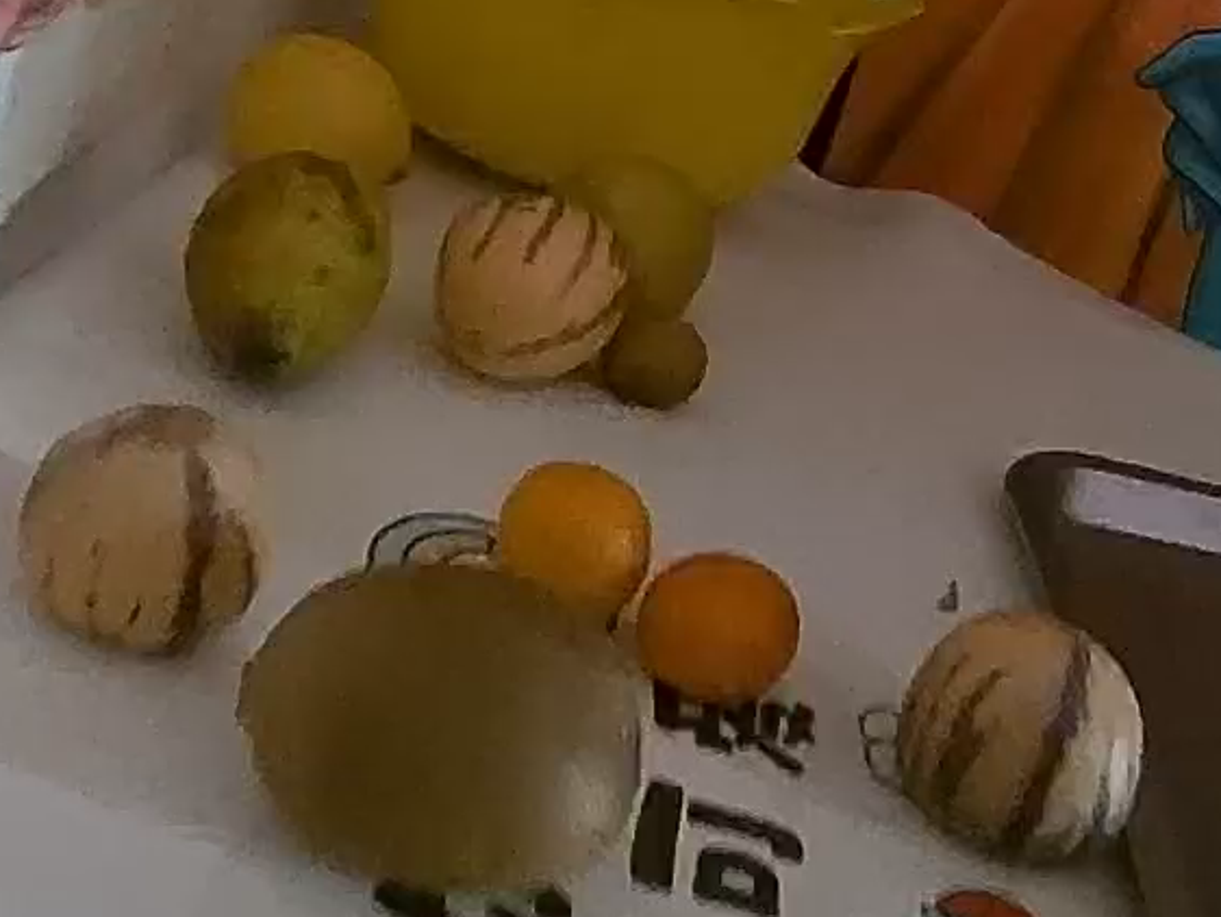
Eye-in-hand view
Splitting the image down the middle and listing items per half, on which half's list, right or left, does the lemon near 313,94 appear? left
If the small tan fruit near 144,505 is ranked as less distant from the camera than the lemon near 313,94, is that ranking correct or wrong? correct
